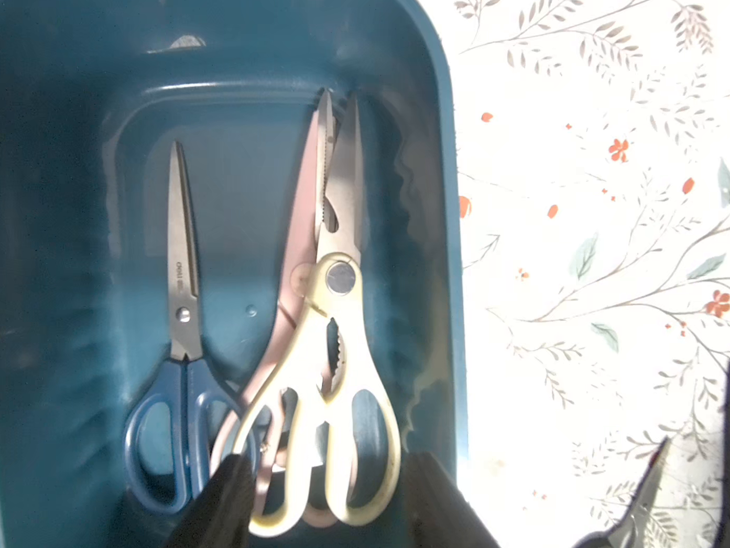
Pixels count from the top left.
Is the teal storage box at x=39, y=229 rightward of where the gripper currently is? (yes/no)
No.

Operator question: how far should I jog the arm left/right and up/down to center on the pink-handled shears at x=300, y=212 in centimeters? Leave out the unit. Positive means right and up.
[-1.2, 3.2]

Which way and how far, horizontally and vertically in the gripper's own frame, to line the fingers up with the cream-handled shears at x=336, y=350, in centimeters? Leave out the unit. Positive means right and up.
[0.6, -2.5]

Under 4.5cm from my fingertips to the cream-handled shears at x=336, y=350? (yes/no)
No.

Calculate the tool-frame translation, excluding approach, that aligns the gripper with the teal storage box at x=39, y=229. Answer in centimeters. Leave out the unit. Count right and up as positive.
[-11.0, 4.0]

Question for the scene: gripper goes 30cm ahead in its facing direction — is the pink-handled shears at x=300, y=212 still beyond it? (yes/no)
No.

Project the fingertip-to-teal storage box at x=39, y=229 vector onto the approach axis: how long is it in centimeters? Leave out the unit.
6.6

